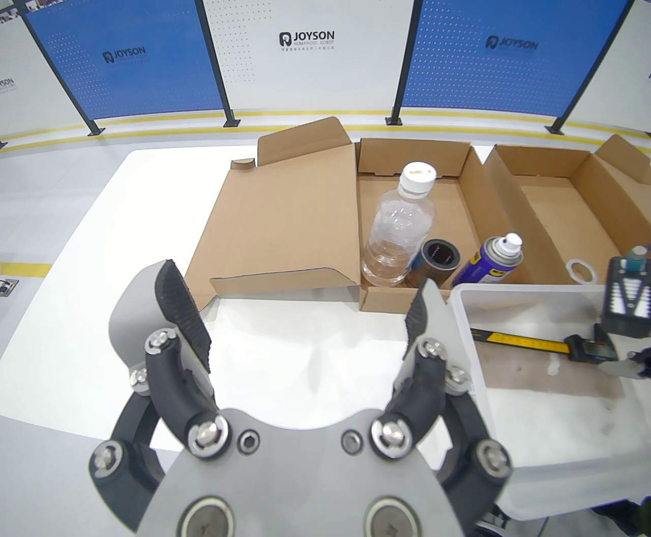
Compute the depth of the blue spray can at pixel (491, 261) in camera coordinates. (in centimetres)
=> ~27.8 cm.
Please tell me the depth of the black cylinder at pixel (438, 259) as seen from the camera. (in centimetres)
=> ~32.4 cm.
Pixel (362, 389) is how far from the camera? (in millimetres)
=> ~295 mm.
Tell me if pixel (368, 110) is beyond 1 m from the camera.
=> Yep.
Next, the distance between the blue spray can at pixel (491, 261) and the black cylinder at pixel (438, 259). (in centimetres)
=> ~6.0 cm.
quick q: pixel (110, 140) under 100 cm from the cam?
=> Nope.
